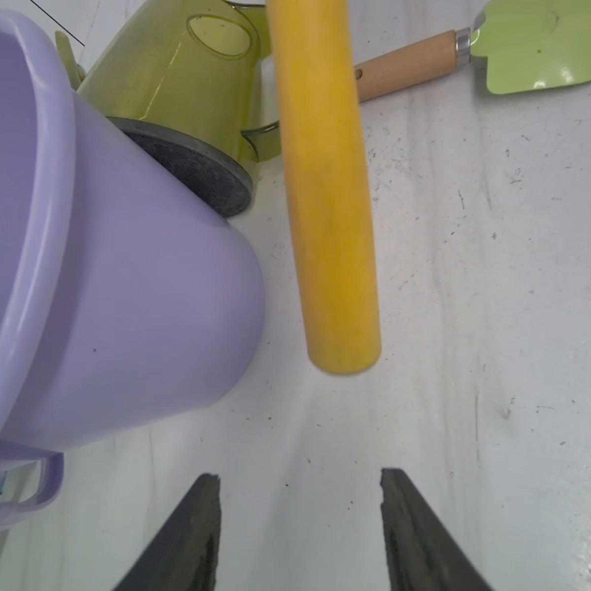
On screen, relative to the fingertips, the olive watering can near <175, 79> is higher.
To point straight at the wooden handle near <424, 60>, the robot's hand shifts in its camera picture up.
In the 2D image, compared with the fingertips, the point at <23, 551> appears lower.
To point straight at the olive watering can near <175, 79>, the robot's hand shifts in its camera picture up.
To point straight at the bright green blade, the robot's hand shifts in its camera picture up.
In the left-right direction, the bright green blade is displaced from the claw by 6.1 inches to the right.
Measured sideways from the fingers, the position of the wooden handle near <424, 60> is 3.5 inches to the right.
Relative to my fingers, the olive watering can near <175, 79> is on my left.
